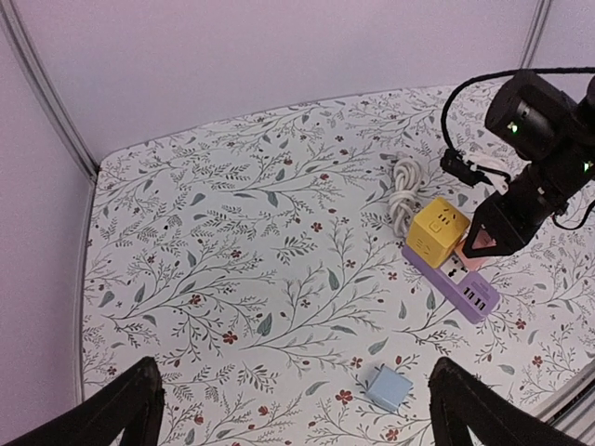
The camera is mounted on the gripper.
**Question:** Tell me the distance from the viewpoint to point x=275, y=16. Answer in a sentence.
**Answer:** It's about 50.3cm away.

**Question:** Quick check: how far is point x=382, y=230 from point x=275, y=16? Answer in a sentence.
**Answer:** They're about 42.7cm apart.

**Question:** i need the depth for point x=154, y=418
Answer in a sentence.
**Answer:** It's about 8.3cm away.

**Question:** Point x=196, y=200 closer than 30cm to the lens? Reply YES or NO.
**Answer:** NO

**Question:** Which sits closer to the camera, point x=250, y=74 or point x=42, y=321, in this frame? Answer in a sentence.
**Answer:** Point x=42, y=321 is nearer the lens.

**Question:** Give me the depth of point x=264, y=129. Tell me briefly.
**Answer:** Roughly 62.9cm from the viewpoint.

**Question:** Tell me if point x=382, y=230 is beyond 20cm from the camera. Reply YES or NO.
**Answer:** YES

